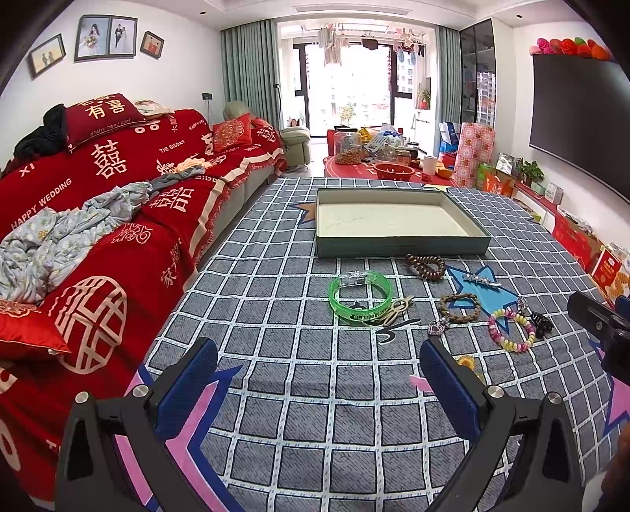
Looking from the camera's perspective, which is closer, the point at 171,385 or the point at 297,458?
the point at 171,385

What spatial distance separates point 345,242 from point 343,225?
0.320 feet

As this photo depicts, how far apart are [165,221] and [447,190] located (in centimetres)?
101.4

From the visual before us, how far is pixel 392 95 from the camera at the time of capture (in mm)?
3719

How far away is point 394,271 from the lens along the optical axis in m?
0.322

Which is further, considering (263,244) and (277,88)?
(277,88)

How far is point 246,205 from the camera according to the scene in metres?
1.781

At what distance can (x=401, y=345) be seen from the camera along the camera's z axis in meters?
0.228

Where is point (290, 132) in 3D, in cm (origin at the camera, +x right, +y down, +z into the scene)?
(-30.7, -155.7, 243.2)

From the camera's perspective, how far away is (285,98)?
3105 mm

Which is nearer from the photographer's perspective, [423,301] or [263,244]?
[423,301]

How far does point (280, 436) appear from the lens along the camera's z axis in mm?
160

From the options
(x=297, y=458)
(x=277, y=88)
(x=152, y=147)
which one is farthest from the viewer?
(x=277, y=88)

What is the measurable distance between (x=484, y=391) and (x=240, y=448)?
0.181 metres

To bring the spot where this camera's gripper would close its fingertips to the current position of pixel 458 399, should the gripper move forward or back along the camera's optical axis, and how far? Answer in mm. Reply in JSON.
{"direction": "back", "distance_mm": 64}

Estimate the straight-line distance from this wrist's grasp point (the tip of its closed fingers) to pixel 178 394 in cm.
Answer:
8.1

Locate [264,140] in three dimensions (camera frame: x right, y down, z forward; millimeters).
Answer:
(-505, -1209, 2011)

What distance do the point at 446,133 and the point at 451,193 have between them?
2.881 metres

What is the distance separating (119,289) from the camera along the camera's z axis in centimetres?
54.8

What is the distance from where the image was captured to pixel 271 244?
39.6 centimetres

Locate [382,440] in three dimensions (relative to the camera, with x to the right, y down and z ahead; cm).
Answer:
(5.1, 13.5, 15.3)

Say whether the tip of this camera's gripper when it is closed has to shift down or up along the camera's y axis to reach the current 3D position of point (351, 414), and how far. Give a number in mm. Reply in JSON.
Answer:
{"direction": "down", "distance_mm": 85}

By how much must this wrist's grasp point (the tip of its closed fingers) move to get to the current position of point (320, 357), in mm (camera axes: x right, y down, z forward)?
(3, 50, 93)

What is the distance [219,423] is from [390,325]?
197mm

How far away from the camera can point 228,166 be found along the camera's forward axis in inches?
54.34

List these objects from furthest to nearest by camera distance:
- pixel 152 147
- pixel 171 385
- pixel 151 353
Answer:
pixel 152 147 > pixel 151 353 > pixel 171 385

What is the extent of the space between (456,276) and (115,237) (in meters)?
1.029
